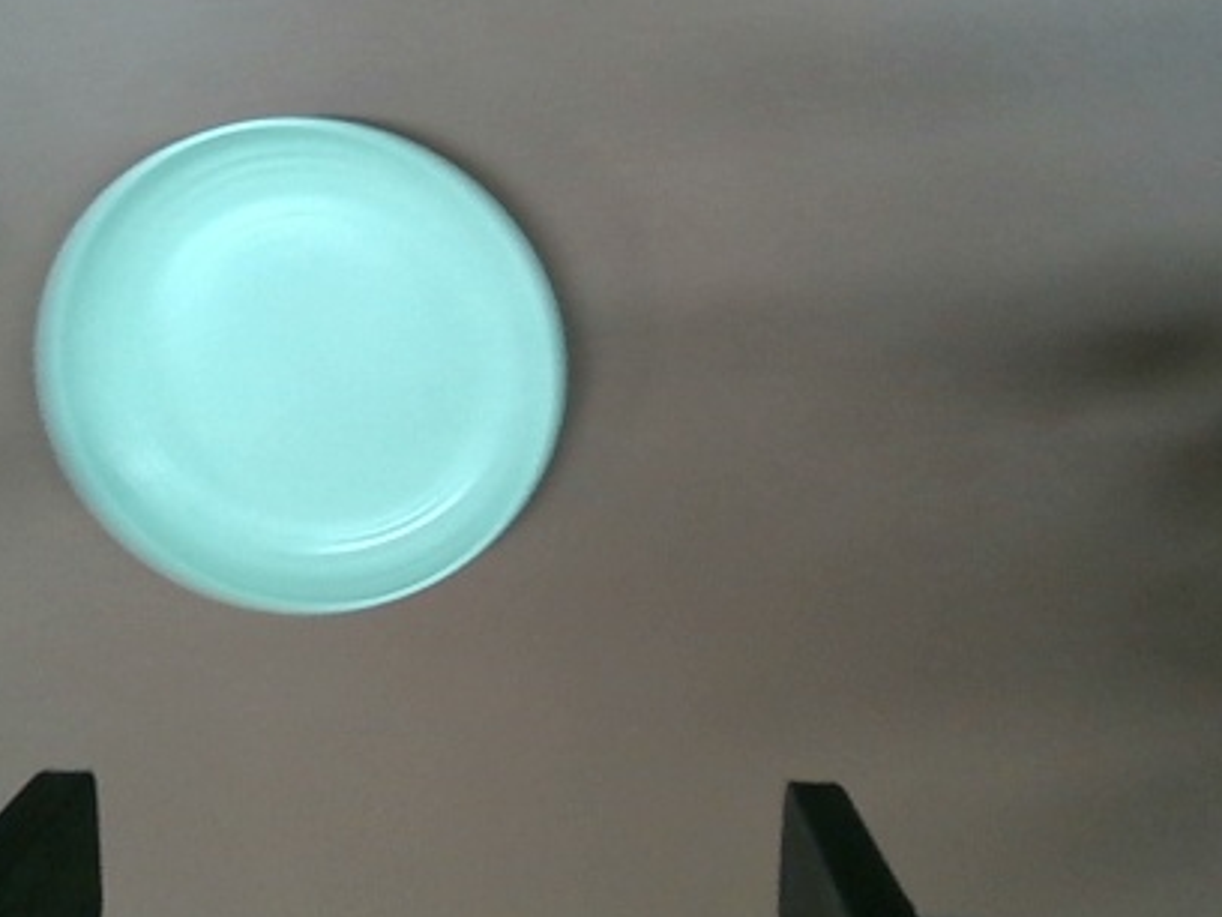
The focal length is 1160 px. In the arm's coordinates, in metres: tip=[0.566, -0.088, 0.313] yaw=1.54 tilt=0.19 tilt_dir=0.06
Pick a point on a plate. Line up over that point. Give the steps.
Plate: pixel (304, 343)
Spot straight below the gripper: (475, 350)
Error right in the image ≈ -0.068 m
Error up in the image ≈ 0.004 m
Image right, in the arm's axes = (cos(yaw), sin(yaw)) = (cos(1.54), sin(1.54)) = (0.031, 1.000)
Image up, in the arm's axes = (-sin(yaw), cos(yaw)) = (-1.000, 0.031)
Move = error right × image right + error up × image up = -0.068 × (0.031, 1.000) + 0.004 × (-1.000, 0.031) = (-0.006, -0.068) m
Target = tip + move = (0.566, -0.088) + (-0.006, -0.068) = (0.560, -0.156) m
Length of the move = √((-0.006)² + (-0.068)²) = 0.068 m
Lined up to begin with (within 0.02 m)? 0.068 ≥ 0.02, so no
